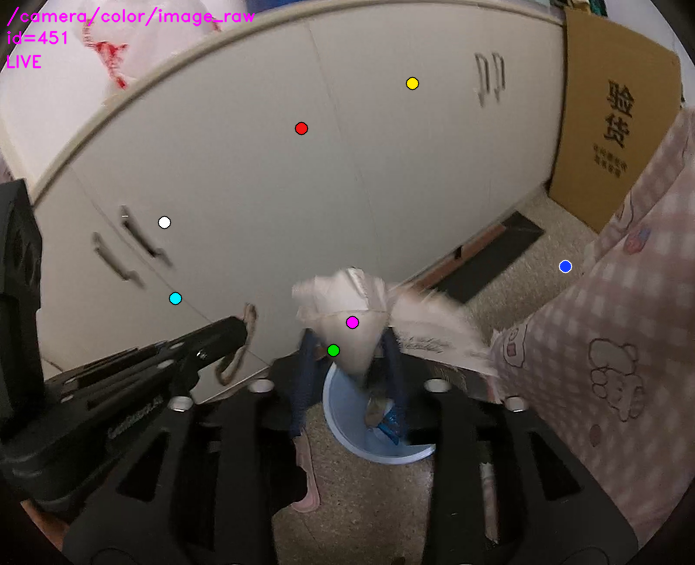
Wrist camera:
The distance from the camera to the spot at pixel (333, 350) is 4.6 inches.
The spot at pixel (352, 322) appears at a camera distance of 4.5 inches.
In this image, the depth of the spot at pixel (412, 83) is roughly 14.7 inches.
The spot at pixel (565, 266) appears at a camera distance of 27.6 inches.
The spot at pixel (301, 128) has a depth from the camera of 13.7 inches.
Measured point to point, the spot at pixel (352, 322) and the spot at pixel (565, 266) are 37.3 inches apart.
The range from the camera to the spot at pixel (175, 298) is 16.1 inches.
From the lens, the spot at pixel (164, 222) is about 12.7 inches away.
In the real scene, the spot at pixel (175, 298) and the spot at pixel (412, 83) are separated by 22.2 inches, point to point.
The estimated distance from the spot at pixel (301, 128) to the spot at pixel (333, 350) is 13.3 inches.
